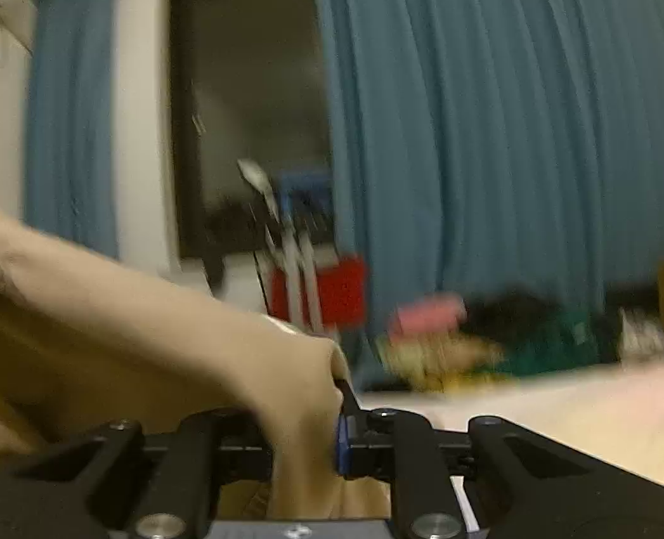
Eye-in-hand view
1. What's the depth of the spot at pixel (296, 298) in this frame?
Depth: 4.0 ft.
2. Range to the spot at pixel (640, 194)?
About 5.5 ft from the camera.
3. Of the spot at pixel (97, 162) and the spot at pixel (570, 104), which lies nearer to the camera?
the spot at pixel (570, 104)
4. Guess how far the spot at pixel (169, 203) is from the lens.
Its depth is about 6.5 ft.
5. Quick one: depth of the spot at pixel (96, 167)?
6.5 ft or so.
